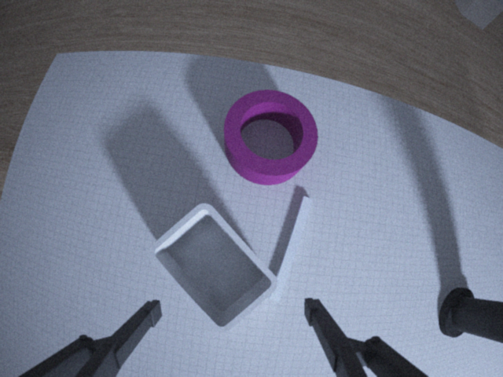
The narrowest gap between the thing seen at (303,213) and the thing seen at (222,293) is 0.4 inches.
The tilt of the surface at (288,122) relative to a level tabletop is 90 deg.
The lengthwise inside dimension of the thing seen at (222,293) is 4.0 inches.
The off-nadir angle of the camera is 13 deg.
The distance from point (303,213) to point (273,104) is 5.6 inches.
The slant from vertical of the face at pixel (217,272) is 90 deg.
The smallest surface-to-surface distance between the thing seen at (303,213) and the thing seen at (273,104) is 1.1 inches.
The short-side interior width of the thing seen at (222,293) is 2.8 inches.
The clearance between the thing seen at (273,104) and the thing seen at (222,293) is 2.3 inches.
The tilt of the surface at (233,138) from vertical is 90 deg.
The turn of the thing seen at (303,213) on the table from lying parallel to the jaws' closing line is 68 deg.
